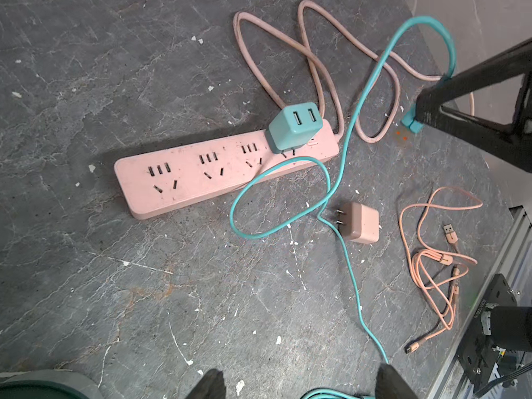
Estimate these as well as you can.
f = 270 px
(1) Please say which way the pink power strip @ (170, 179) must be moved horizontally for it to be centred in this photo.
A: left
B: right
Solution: B: right
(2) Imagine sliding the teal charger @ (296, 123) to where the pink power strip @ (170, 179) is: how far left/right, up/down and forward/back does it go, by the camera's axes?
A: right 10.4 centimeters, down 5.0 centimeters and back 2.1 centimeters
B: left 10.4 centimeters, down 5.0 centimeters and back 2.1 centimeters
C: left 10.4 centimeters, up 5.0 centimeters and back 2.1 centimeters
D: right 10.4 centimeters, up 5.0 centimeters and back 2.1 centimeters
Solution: B: left 10.4 centimeters, down 5.0 centimeters and back 2.1 centimeters
